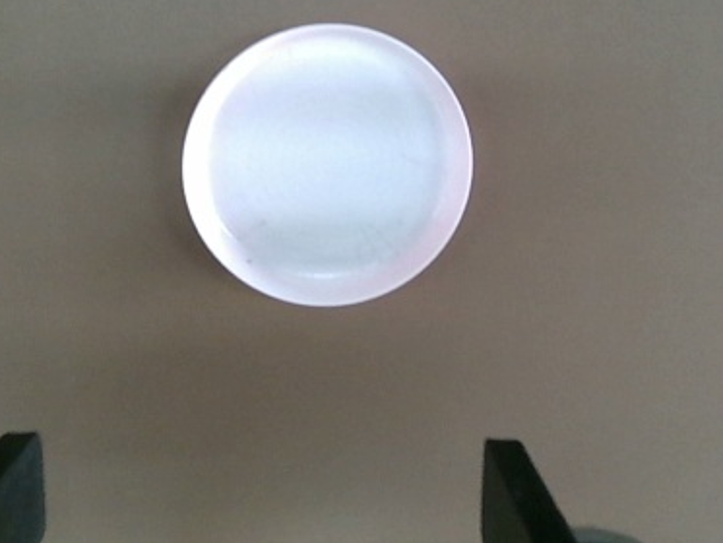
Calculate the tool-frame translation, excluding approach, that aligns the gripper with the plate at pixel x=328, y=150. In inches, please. Go 0.8 in to the right and 1.7 in up.
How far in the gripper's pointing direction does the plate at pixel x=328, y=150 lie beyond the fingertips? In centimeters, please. 33.4 cm from the fingertips.
